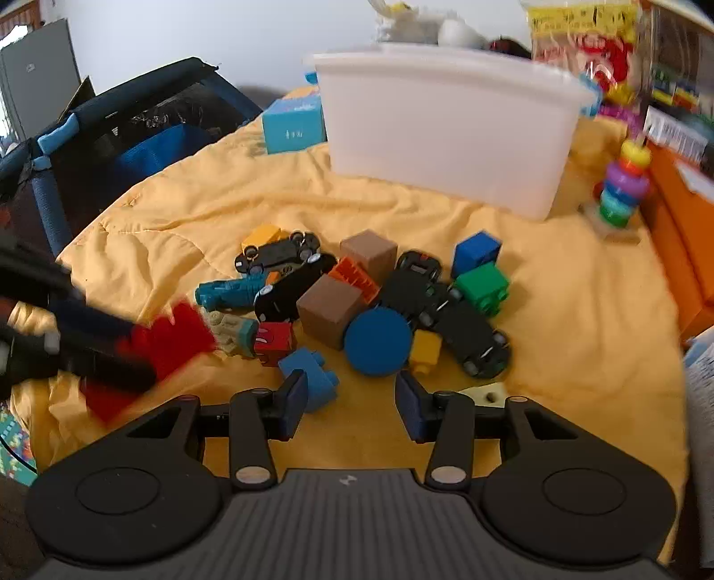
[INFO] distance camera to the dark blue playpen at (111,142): 21.7 in
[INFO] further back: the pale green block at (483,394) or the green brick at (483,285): The green brick
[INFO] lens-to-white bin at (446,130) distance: 10.1 in
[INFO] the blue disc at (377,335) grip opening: 1.5 in
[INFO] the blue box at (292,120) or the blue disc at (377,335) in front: The blue disc
